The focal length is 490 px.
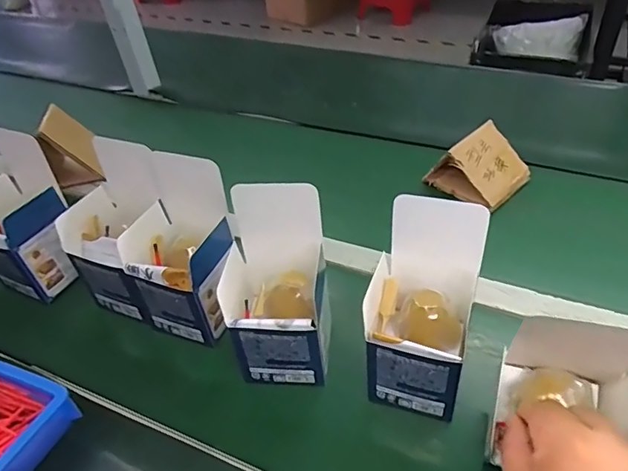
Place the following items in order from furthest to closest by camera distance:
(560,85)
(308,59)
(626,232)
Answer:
(308,59) → (560,85) → (626,232)

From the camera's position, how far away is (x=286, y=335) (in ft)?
1.435

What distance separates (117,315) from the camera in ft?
1.966

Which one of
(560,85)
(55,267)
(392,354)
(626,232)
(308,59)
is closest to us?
(392,354)

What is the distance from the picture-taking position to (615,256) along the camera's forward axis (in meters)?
0.769

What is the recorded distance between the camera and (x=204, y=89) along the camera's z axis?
1.174 metres

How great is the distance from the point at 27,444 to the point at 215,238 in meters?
0.233

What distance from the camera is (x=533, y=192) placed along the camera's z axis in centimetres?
78.0

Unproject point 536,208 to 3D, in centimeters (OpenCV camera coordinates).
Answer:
(36.7, -4.5, 79.0)

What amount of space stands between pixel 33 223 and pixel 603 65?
6.574 ft

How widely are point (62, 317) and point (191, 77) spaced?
2.276ft

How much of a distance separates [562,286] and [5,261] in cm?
80.6

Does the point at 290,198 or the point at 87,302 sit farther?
the point at 87,302

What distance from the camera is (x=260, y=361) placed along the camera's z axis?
47.3 cm

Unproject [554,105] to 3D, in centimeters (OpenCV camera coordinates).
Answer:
(49.6, -26.9, 98.5)

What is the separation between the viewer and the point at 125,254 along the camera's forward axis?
51.7 centimetres

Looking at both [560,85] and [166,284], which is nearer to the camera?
[166,284]

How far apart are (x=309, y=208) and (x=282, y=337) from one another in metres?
0.118

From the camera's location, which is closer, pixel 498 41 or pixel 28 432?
pixel 28 432

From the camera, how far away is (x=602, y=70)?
71.97 inches

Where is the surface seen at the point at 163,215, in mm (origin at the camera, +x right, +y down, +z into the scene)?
(-162, -22, 541)

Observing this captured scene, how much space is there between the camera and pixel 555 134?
1.011m

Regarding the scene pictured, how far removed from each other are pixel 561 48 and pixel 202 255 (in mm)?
2341
